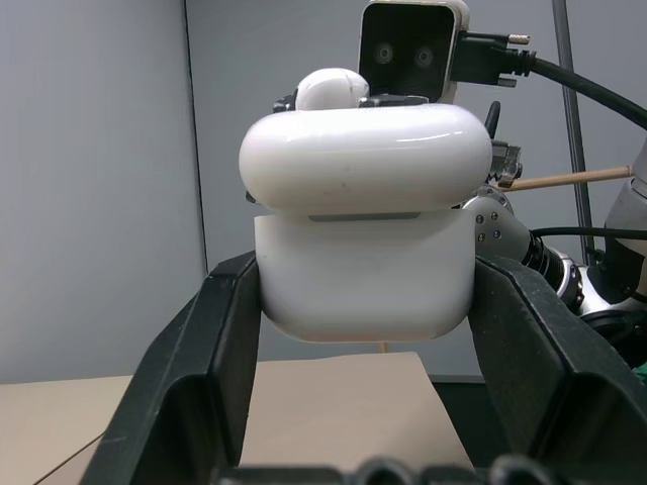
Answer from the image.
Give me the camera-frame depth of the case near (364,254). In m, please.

The case near (364,254) sits about 0.087 m away.

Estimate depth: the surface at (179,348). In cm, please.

About 6.4 cm from the camera.

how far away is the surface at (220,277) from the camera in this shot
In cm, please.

That's 8.3 cm.

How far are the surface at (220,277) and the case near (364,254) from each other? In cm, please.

My estimate is 3.1 cm.

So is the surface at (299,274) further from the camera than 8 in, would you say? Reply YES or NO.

NO

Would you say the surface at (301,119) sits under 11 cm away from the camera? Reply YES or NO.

YES

